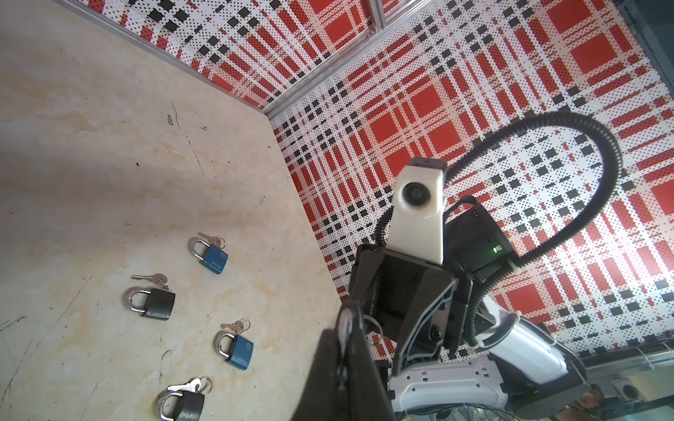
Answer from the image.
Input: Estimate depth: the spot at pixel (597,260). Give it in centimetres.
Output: 59.1 cm.
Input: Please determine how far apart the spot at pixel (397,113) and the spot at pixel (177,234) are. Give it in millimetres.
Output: 646 mm.
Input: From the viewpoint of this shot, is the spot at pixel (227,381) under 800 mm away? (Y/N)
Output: Y.
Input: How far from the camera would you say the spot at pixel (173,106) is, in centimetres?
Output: 46.6 cm.
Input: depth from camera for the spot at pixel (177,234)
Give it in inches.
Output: 14.4 in.
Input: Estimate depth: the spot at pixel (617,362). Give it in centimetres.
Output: 56.6 cm.
